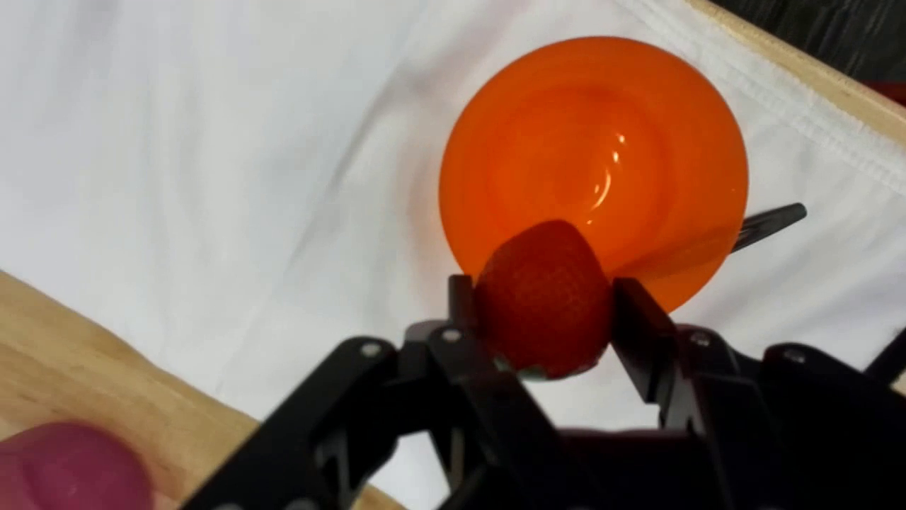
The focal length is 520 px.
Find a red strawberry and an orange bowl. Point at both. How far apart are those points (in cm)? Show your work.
Red strawberry: pixel (546, 287), depth: about 15.3 cm
Orange bowl: pixel (587, 127), depth: about 22.4 cm
Offset across the image: about 7.1 cm
Depth offset = 22.4 - 15.3 = 7.1 cm
Straight-line distance = sqrt(offset across the image^2 + depth offset^2) = sqrt(7.1^2 + 7.1^2) = 10.0 cm
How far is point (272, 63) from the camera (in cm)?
24.9
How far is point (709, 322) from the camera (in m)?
0.259
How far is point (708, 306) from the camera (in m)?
0.257
